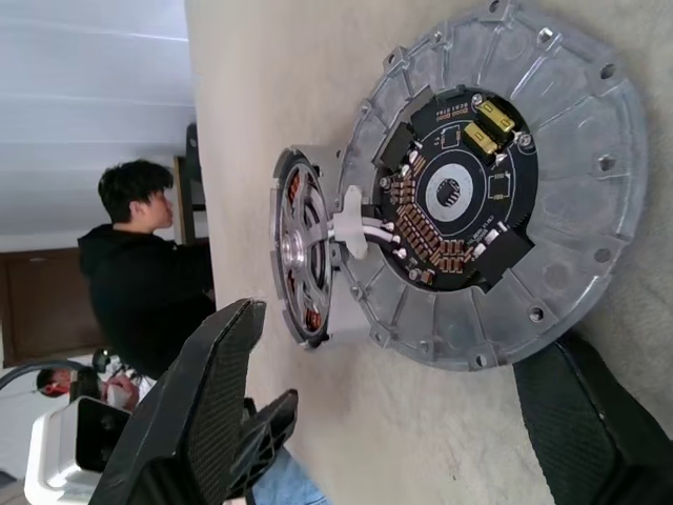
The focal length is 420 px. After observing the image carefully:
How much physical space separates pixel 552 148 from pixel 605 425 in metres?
0.051

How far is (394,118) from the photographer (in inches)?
4.89

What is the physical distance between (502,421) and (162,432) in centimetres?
8.5

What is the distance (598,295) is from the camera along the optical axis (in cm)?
7.6

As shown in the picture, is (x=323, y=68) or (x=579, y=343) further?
(x=323, y=68)

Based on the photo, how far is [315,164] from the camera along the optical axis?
6.10 inches

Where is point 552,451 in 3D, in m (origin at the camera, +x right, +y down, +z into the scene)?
(0.041, 0.038, 0.077)

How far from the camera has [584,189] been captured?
0.252ft

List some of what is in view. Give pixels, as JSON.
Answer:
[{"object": "person", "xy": [136, 263]}]

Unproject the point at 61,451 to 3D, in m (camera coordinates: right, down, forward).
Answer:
(-0.122, 0.091, 0.186)

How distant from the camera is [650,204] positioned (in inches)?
2.89

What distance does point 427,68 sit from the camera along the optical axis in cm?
11.0

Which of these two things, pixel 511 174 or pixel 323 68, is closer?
pixel 511 174

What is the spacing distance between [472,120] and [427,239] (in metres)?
0.033

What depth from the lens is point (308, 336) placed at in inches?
6.58

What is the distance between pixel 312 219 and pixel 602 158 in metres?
0.099

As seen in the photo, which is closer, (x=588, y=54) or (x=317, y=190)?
(x=588, y=54)

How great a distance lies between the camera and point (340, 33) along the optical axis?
18.5 cm
